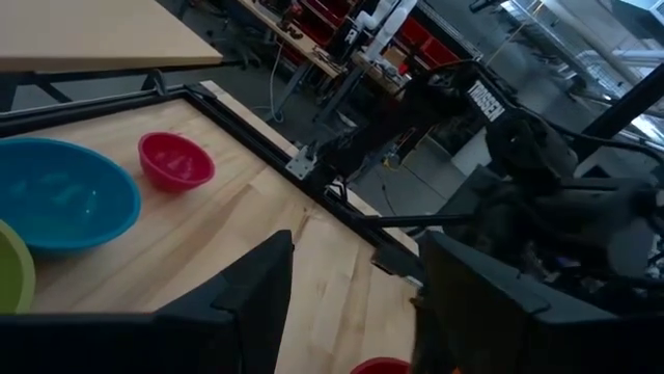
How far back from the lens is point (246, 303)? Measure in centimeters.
~6.3 centimeters
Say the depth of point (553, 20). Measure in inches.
~156.9 inches
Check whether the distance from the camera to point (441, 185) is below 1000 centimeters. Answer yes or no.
yes
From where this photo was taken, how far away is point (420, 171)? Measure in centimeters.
~434.9 centimeters
